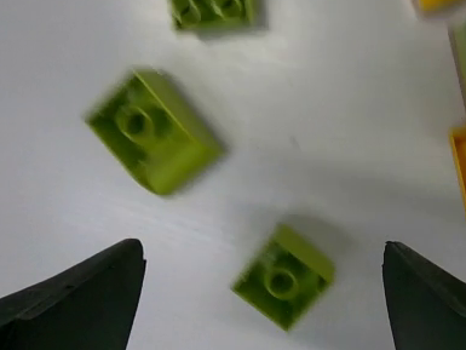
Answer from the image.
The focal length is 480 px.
Operator: To reach the dark green lego seen at x=288, y=274 starting at the lime brick seen at x=154, y=133, which would be the wrong way to move in the image, left or right?
Robot: left
Operator: If you sort the lime brick seen at x=154, y=133 and the dark green lego seen at x=288, y=274 by x ascending, which is at index 0, the lime brick seen at x=154, y=133 or the dark green lego seen at x=288, y=274?
Robot: the lime brick
